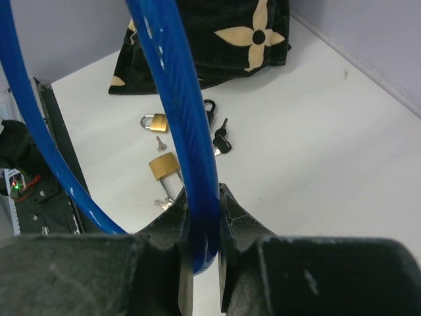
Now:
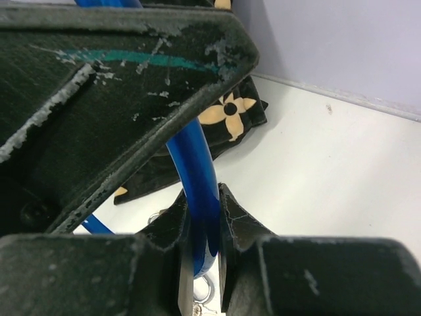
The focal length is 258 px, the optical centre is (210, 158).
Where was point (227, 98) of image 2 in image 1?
[260, 24]
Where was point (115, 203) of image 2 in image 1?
[110, 92]
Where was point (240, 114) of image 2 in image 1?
[265, 46]
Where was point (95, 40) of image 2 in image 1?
out of view
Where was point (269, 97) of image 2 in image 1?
[294, 41]
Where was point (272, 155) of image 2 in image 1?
[278, 98]
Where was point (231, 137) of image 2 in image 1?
[248, 66]
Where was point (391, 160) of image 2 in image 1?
[378, 139]
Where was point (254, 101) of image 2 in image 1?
[283, 38]
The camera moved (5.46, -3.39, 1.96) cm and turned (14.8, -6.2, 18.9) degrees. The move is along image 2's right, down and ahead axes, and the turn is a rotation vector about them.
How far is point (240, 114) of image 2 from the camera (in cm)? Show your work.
In image 1: (265, 46)
Lens distortion: small
Corrected for the turn = (265, 46) rotated by (-14.8, 6.2, -18.9) degrees = (262, 101)
Shift in x = 262 − 240 = 22 px
Pixels from centre = 262 − 210 = 52 px
Depth = (focal length × move right − pixels from centre × move ahead) / shift = (258 × 5.46 − 52 × 1.96) / 22 = (1408.68 − 101.92) / 22 = 1306.76 / 22 = 59.4 cm
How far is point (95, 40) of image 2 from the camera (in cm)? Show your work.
In image 1: out of view, so can't triangulate
Depth by eye ≈ 5.0 cm
